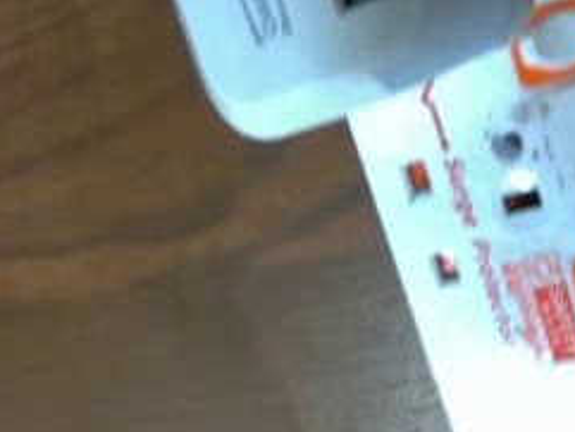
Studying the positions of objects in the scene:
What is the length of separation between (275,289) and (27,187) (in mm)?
95

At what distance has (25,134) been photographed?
0.886 ft

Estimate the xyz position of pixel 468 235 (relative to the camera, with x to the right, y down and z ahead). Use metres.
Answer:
(0.042, 0.004, 0.176)

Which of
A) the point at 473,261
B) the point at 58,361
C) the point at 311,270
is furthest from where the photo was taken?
the point at 58,361

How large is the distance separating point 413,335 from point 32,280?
14.2cm

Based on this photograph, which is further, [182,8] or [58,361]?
[58,361]

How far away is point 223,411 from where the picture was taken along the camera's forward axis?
263 millimetres

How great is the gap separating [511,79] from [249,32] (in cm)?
5.5

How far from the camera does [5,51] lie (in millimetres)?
264

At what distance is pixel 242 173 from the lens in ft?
0.765

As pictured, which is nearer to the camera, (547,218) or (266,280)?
(547,218)

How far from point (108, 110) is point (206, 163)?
3.6cm

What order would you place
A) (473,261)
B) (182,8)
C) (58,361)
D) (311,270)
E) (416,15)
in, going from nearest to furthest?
(416,15)
(182,8)
(473,261)
(311,270)
(58,361)

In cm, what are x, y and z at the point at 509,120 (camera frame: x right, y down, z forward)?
(4.8, -2.1, 16.3)

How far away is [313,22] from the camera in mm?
143

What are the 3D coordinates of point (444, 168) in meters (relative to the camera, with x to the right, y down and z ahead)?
(0.036, -0.011, 0.174)

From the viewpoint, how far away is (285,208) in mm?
230

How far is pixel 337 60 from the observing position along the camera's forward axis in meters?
0.143

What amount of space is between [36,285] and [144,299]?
1.79 inches

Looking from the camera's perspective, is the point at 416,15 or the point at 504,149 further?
the point at 504,149

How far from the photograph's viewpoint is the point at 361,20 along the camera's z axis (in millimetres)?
139

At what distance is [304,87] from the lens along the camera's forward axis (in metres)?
0.149

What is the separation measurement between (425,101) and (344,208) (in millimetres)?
56
